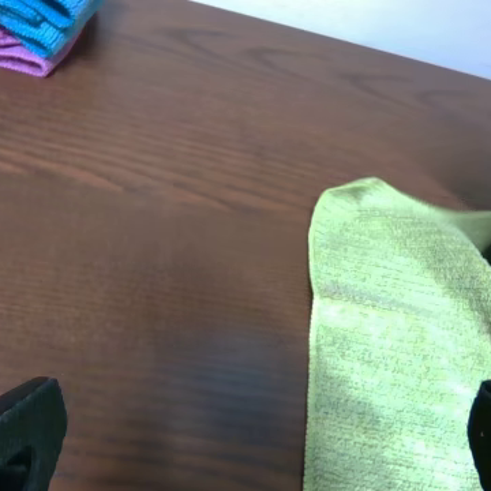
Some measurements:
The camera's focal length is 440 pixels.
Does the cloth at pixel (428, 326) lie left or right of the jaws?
Right.
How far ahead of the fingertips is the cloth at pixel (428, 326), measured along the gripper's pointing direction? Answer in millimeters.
168 millimeters.
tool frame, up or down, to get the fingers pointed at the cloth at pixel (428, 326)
Down.
